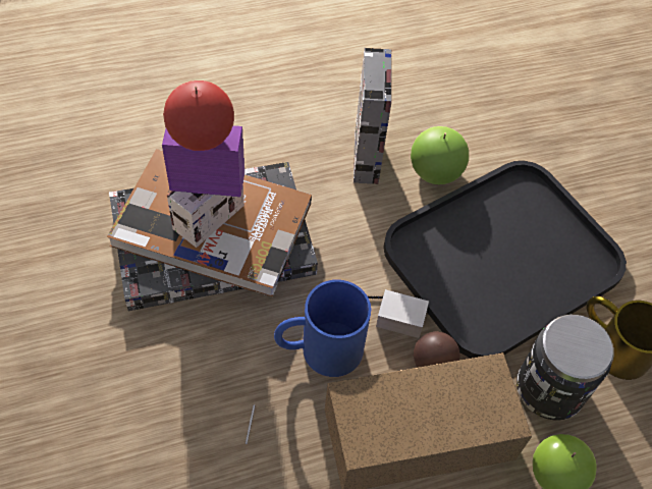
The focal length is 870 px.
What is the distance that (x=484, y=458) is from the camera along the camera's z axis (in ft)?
3.281

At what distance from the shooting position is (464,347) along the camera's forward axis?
1.091m

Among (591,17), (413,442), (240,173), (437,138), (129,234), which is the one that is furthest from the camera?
(591,17)

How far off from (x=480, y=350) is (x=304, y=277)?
0.248 m

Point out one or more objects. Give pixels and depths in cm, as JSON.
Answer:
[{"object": "box", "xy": [372, 114], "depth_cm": 111.7}, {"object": "jar", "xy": [564, 367], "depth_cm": 96.5}, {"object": "mug", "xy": [333, 318], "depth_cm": 110.6}]

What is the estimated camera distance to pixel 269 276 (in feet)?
3.579

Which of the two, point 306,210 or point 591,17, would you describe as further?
point 591,17

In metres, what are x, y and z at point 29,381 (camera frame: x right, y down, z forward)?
(-0.361, 0.166, 1.057)

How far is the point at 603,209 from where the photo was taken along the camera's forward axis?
1.237 metres

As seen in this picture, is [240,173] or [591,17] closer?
[240,173]

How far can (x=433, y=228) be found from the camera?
47.33 inches

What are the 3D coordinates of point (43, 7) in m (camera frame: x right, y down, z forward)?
(-0.456, -0.382, 1.403)

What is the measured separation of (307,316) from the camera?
39.42 inches

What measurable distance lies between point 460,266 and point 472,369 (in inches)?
7.98

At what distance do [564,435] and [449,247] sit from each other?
307 mm

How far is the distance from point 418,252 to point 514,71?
1.263 ft

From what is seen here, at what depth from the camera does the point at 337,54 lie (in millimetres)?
1377

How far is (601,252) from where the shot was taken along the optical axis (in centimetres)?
119.4
